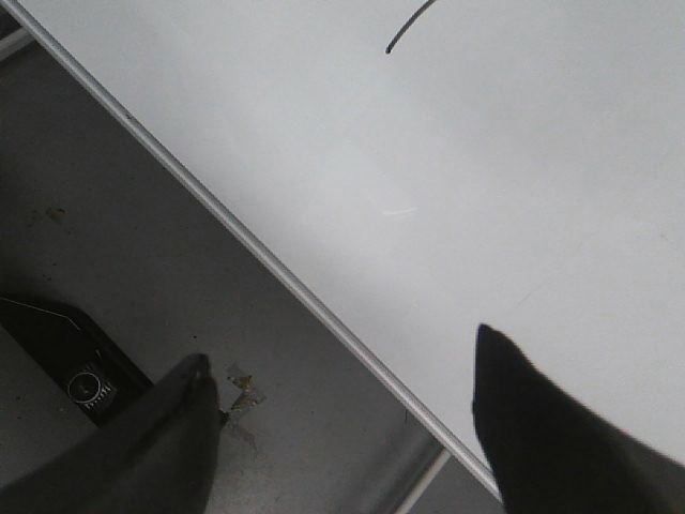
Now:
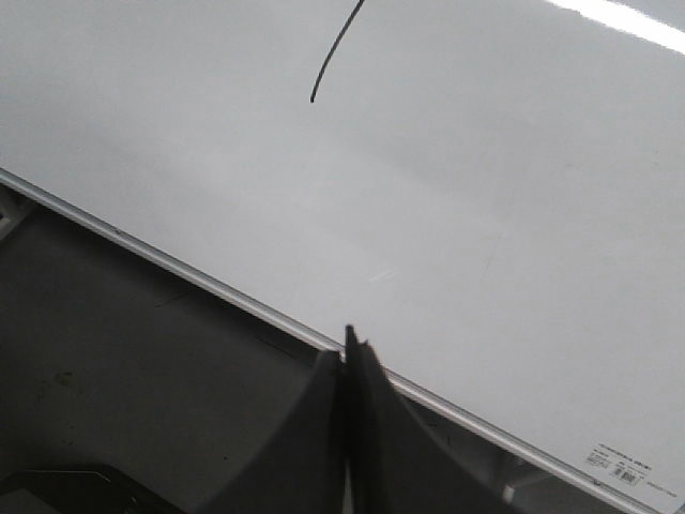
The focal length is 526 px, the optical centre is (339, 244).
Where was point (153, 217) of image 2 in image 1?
[170, 115]
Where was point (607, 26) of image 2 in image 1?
out of view
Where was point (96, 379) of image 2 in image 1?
[88, 224]
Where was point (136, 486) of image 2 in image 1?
[104, 339]
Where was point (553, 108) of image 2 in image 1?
[675, 167]
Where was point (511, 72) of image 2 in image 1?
[643, 105]
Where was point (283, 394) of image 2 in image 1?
[265, 294]
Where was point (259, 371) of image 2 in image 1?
[249, 265]
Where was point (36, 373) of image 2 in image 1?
[29, 200]
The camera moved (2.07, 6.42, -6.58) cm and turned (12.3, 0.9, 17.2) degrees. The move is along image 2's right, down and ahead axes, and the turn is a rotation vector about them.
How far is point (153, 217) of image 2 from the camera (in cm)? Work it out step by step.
Same point in image 1: (170, 115)
Lens distortion: small
With the camera's turn undone = (170, 115) rotated by (-12.3, -0.9, -17.2) degrees = (151, 284)
Disparity in y = 284 - 217 = 67 px
Pixels from centre = 284 - 244 = 40 px
Depth = (focal length * move down - pixels from centre * move ahead) / disparity = (526 * 6.42 - 40 * (-6.58)) / 67 = (3376.92 - (-263.2)) / 67 = 3640.12 / 67 = 54.3 cm
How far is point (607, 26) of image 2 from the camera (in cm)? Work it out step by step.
Same point in image 1: out of view, so can't triangulate
Depth ≈ 34.7 cm
